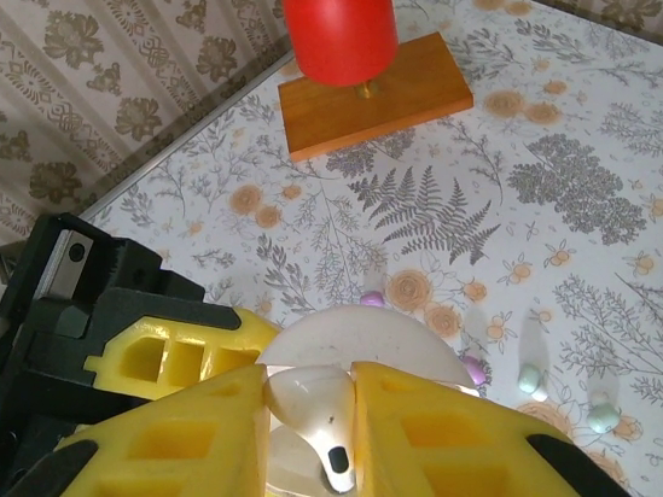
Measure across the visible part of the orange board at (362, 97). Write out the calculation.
Actual size: about 21.1 cm
Opposite edges: (283, 123), (457, 68)
Size in pixels = sqrt((457 - 283)^2 + (123 - 68)^2) = 182 px
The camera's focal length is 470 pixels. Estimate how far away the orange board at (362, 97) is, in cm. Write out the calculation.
Distance from the camera = focal length * actual size / size in pixels = 470 * 21.1 / 182 = 54.5 cm
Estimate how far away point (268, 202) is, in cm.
53.6
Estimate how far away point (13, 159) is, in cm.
58.8
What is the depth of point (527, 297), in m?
0.400
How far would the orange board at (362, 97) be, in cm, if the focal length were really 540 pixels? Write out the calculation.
Distance from the camera = focal length * actual size / size in pixels = 540 * 21.1 / 182 = 62.6 cm
